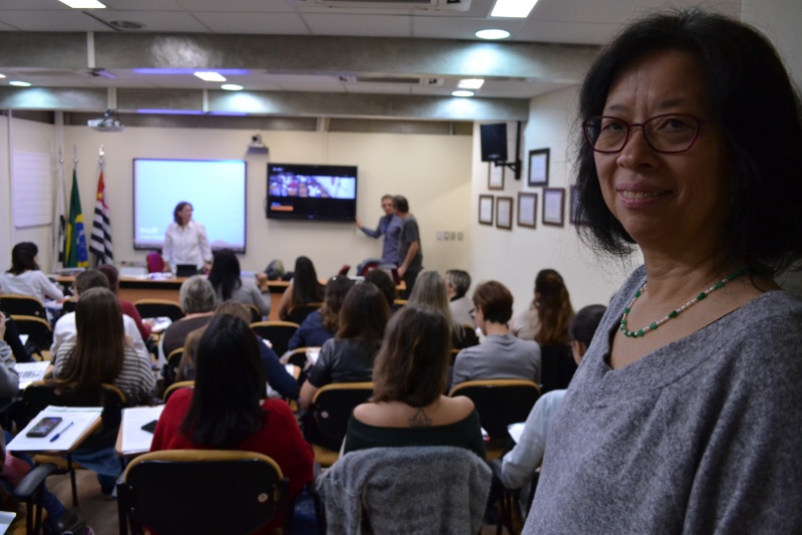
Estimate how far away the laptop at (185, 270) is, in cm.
784.8
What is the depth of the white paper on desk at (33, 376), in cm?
354.3
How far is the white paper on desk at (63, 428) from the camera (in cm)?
251.4
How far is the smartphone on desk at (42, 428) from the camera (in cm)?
252.3
